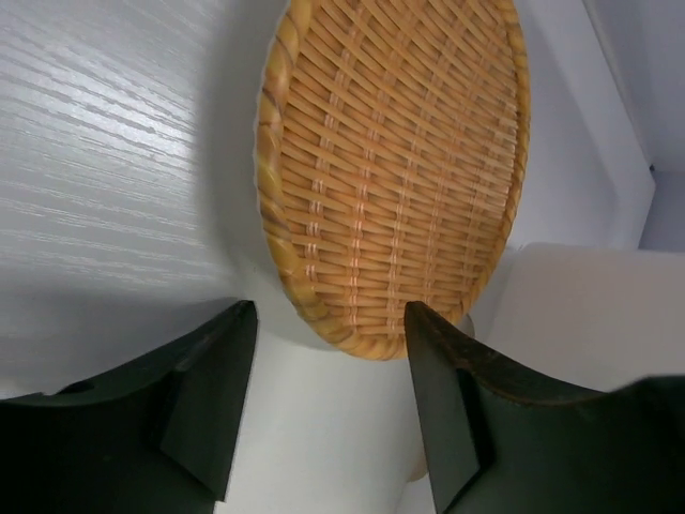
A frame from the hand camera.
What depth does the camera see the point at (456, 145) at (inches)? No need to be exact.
8 inches, roughly.

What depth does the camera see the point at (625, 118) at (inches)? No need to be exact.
16 inches, roughly.

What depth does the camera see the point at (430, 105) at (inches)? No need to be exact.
7 inches, roughly.

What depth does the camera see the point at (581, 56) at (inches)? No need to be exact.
12 inches, roughly.

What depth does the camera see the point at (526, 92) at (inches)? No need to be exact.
9 inches, roughly.

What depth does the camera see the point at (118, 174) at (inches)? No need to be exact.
4 inches, roughly.

